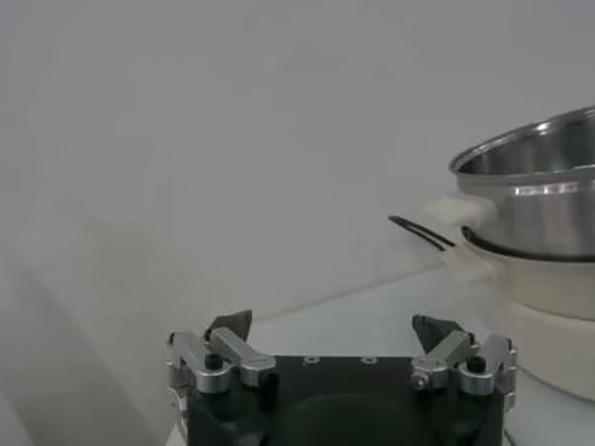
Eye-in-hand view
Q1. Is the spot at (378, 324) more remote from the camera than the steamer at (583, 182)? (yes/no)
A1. Yes

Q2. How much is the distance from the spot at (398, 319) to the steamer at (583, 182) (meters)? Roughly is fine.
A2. 0.36 m

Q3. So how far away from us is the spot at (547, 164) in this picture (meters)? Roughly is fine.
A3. 0.49 m

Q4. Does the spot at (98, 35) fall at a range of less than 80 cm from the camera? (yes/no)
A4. Yes

